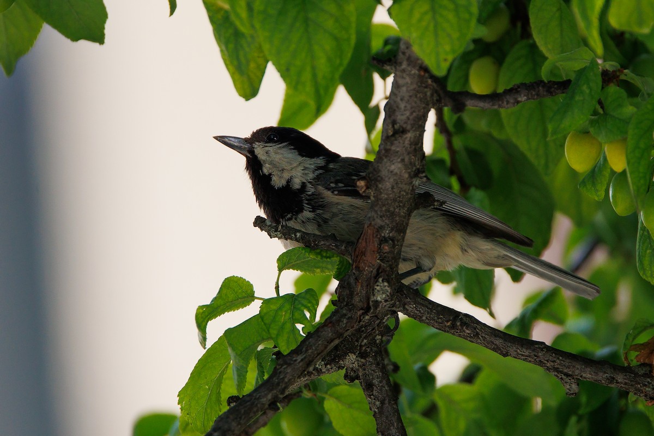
| distance pixel [364, 252] to the green leaf at [530, 111] | 84 millimetres |
| the green leaf at [530, 111] range from camera | 295 millimetres |
| camera range to pixel [364, 252] | 246 millimetres |
